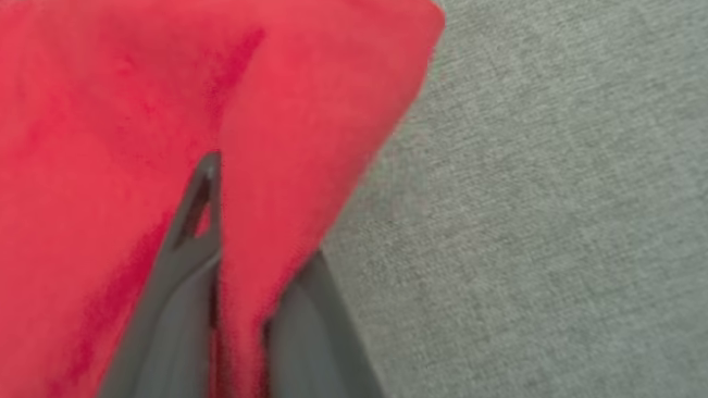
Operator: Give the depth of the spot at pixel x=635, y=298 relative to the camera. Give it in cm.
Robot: Its depth is about 14.8 cm.
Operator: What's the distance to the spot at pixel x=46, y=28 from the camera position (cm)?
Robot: 14.5 cm from the camera.
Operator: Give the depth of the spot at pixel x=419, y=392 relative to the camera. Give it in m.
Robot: Close to 0.143 m.
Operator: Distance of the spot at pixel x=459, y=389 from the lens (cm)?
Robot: I'd say 14.4 cm.
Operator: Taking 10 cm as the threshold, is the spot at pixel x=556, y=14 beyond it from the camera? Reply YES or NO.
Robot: YES.
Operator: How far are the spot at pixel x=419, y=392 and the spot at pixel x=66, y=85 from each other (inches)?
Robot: approx 5.0 in
